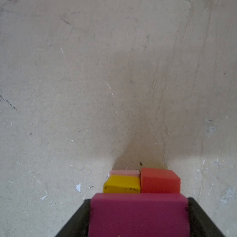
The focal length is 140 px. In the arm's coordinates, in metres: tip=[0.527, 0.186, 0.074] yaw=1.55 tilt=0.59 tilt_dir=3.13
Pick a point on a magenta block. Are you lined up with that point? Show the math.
Magenta block: at (139, 224)
Going straight down, the gripper lands at: (136, 207)
Error right in the picture ≈ 0.002 m
Error up in the picture ≈ -0.007 m
Picture right, in the arm's axes = (cos(yaw), sin(yaw)) = (cos(1.55), sin(1.55)) = (0.021, 1.000)
Picture up, in the arm's axes = (-sin(yaw), cos(yaw)) = (-1.000, 0.021)
Move = error right × picture right + error up × picture up = 0.002 × (0.021, 1.000) + (-0.007) × (-1.000, 0.021) = (0.007, 0.002) m
New position = tip + move = (0.527, 0.186) + (0.007, 0.002) = (0.534, 0.188) m
Distance to move = √(0.007² + 0.002²) = 0.007 m
Lined up (within 0.02 m)? 0.007 < 0.02, so yes
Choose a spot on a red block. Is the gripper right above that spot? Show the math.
Red block: at (160, 180)
Going straight down, the gripper lands at: (136, 207)
Error right in the picture ≈ 0.018 m
Error up in the picture ≈ 0.013 m
Picture right, in the arm's axes = (cos(yaw), sin(yaw)) = (cos(1.55), sin(1.55)) = (0.021, 1.000)
Picture up, in the arm's axes = (-sin(yaw), cos(yaw)) = (-1.000, 0.021)
Move = error right × picture right + error up × picture up = 0.018 × (0.021, 1.000) + 0.013 × (-1.000, 0.021) = (-0.013, 0.018) m
New position = tip + move = (0.527, 0.186) + (-0.013, 0.018) = (0.514, 0.204) m
Distance to move = √((-0.013)² + 0.018²) = 0.022 m
Lined up (within 0.02 m)? 0.022 ≥ 0.02, so no
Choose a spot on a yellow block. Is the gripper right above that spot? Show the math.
Yellow block: at (121, 183)
Going straight down, the gripper lands at: (136, 207)
Error right in the picture ≈ -0.011 m
Error up in the picture ≈ 0.010 m
Picture right, in the arm's axes = (cos(yaw), sin(yaw)) = (cos(1.55), sin(1.55)) = (0.021, 1.000)
Picture up, in the arm's axes = (-sin(yaw), cos(yaw)) = (-1.000, 0.021)
Move = error right × picture right + error up × picture up = -0.011 × (0.021, 1.000) + 0.010 × (-1.000, 0.021) = (-0.010, -0.011) m
New position = tip + move = (0.527, 0.186) + (-0.010, -0.011) = (0.517, 0.175) m
Distance to move = √((-0.010)² + (-0.011)²) = 0.015 m
Lined up (within 0.02 m)? 0.015 < 0.02, so yes
